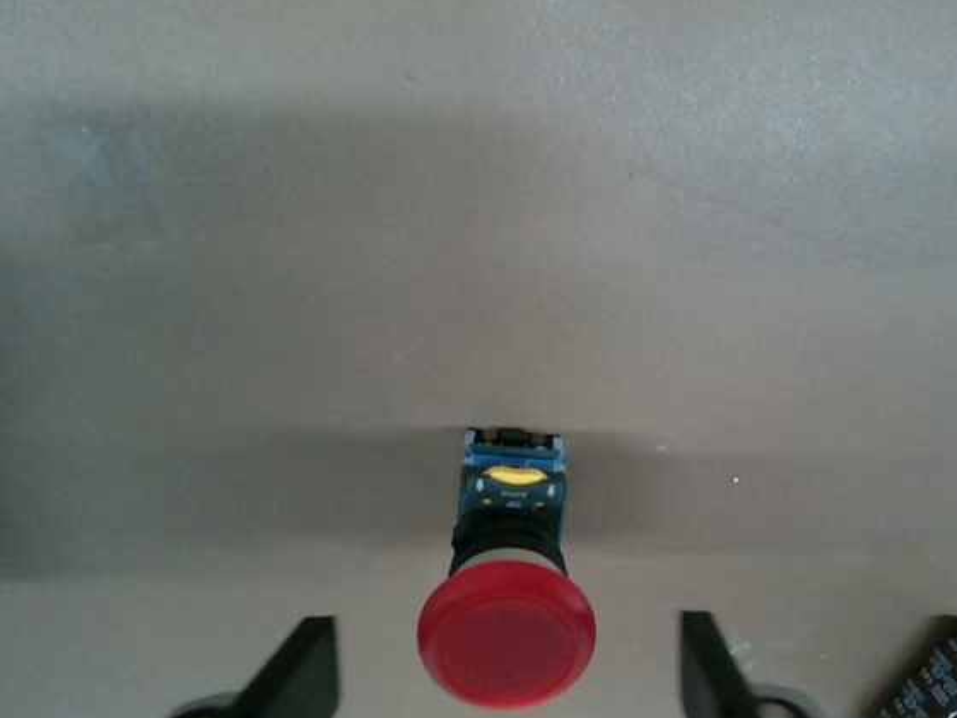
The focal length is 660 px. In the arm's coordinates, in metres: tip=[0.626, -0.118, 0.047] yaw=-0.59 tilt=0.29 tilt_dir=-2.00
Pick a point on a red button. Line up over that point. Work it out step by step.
Red button: at (506, 629)
Going straight down, the gripper lands at: (510, 635)
Offset right in the image ≈ 0.000 m
Offset up in the image ≈ 0.022 m
Image right, in the arm's axes = (cos(yaw), sin(yaw)) = (cos(-0.59), sin(-0.59)) = (0.831, -0.556)
Image up, in the arm's axes = (-sin(yaw), cos(yaw)) = (0.556, 0.831)
Move = offset right × image right + offset up × image up = 0.000 × (0.831, -0.556) + 0.022 × (0.556, 0.831) = (0.012, 0.018) m
Target = tip + move = (0.626, -0.118) + (0.012, 0.018) = (0.638, -0.100) m
Length of the move = √(0.012² + 0.018²) = 0.022 m
Lined up to begin with (within 0.02 m)? 0.022 ≥ 0.02, so no
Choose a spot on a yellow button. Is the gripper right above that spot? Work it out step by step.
Yellow button: at (515, 476)
Going straight down, the gripper lands at: (510, 635)
Offset right in the image ≈ 0.002 m
Offset up in the image ≈ 0.035 m
Image right, in the arm's axes = (cos(yaw), sin(yaw)) = (cos(-0.59), sin(-0.59)) = (0.831, -0.556)
Image up, in the arm's axes = (-sin(yaw), cos(yaw)) = (0.556, 0.831)
Move = offset right × image right + offset up × image up = 0.002 × (0.831, -0.556) + 0.035 × (0.556, 0.831) = (0.021, 0.028) m
Target = tip + move = (0.626, -0.118) + (0.021, 0.028) = (0.647, -0.090) m
Length of the move = √(0.021² + 0.028²) = 0.035 m
Lined up (within 0.02 m)? 0.035 ≥ 0.02, so no
